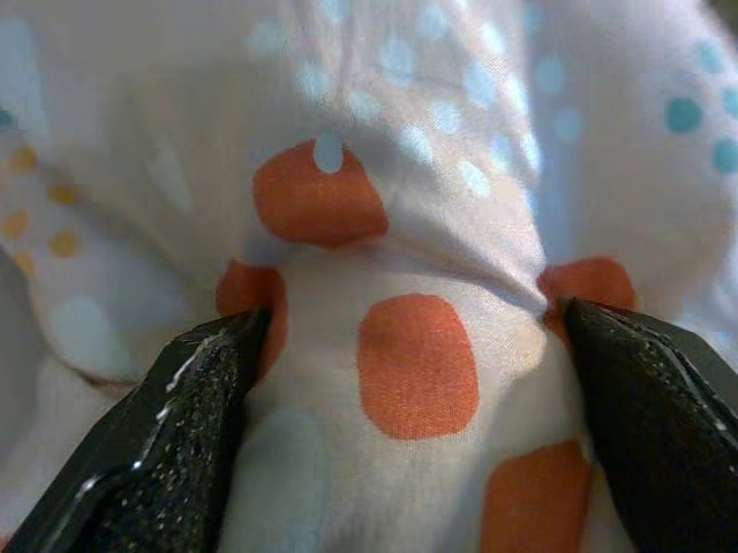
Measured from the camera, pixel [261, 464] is 7.2 cm away.
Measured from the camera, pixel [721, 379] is 6.5 cm away.
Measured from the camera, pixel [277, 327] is 8.6 cm away.
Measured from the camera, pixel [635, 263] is 10.0 cm away.
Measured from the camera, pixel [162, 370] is 7.2 cm away.
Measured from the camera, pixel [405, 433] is 7.0 cm away.
